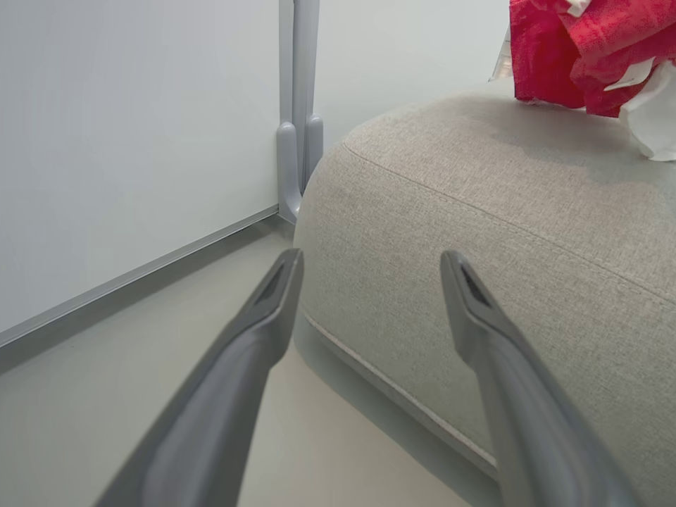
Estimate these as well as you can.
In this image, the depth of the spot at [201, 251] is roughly 0.67 metres.
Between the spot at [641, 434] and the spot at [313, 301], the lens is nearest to the spot at [641, 434].
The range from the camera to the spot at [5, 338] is 0.43 metres.
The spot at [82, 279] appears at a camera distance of 0.47 metres.
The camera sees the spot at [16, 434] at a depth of 0.40 metres.
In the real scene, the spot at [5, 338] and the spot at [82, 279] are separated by 0.10 metres, point to point.
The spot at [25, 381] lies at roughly 0.45 metres from the camera.
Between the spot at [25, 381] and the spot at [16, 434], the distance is 0.07 metres.
